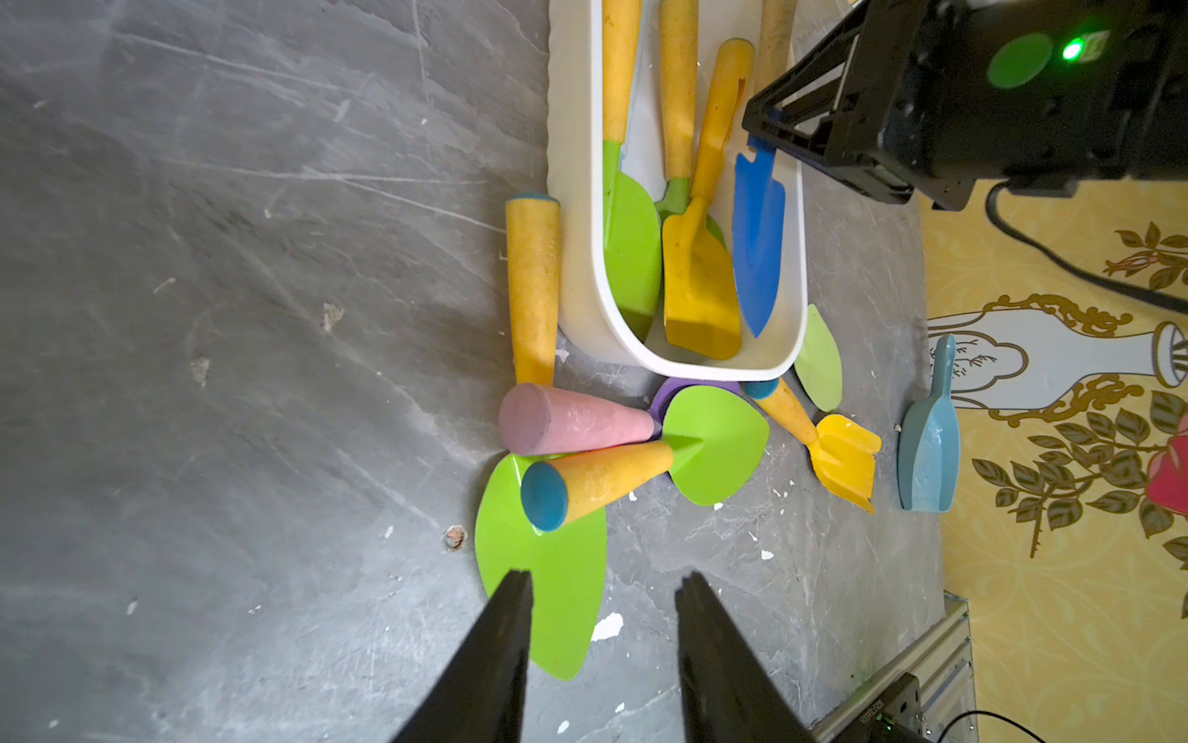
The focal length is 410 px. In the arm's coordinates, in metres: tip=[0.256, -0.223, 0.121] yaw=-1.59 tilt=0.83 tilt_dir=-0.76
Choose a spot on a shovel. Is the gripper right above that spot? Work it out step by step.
Shovel: pixel (843, 447)
Going straight down, the gripper lands at: (445, 504)
Offset right in the image ≈ 0.350 m
Offset up in the image ≈ 0.006 m
Image right, in the arm's axes = (cos(yaw), sin(yaw)) = (cos(-1.59), sin(-1.59)) = (-0.019, -1.000)
Image up, in the arm's axes = (-sin(yaw), cos(yaw)) = (1.000, -0.019)
Move = offset right × image right + offset up × image up = 0.350 × (-0.019, -1.000) + 0.006 × (1.000, -0.019) = (-0.001, -0.350) m
New position = tip + move = (0.256, -0.223) + (-0.001, -0.350) = (0.255, -0.573) m
Distance to move = √((-0.001)² + (-0.350)²) = 0.350 m
Lined up (within 0.02 m)? 0.350 ≥ 0.02, so no
